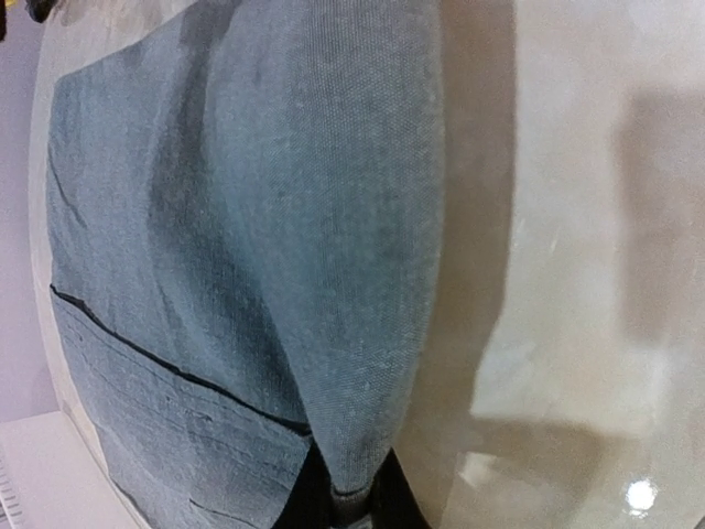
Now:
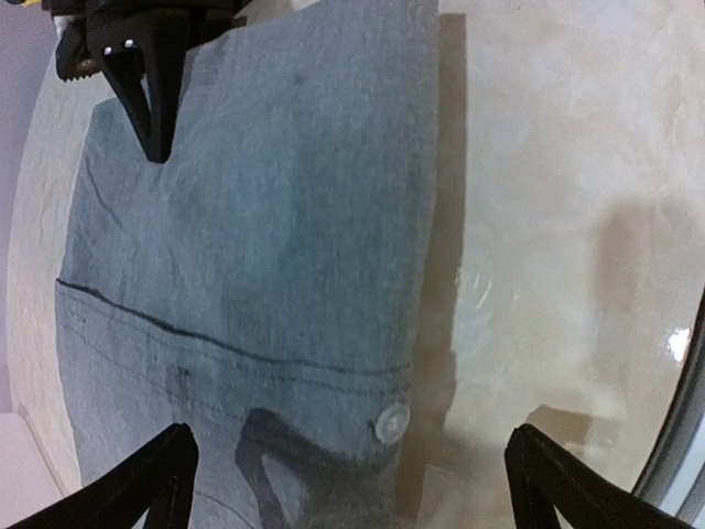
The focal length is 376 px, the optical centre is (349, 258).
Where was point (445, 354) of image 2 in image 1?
[474, 390]
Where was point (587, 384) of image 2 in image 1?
[649, 429]
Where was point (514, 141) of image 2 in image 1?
[559, 101]
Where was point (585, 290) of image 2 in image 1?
[657, 314]
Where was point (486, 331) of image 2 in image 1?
[525, 365]
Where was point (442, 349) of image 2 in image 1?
[469, 385]
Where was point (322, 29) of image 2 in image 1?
out of view
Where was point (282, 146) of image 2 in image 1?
[245, 135]
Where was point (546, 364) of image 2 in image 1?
[601, 406]
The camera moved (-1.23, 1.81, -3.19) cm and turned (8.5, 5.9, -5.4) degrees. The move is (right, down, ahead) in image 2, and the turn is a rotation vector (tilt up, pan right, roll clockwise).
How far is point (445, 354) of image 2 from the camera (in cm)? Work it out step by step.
Match in image 1: (474, 390)
Lens distortion: too large to triangulate
Depth by eye ≈ 11.8 cm
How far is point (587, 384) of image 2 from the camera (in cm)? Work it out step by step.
Match in image 1: (649, 429)
Lens distortion: too large to triangulate
Depth by eye ≈ 9.5 cm
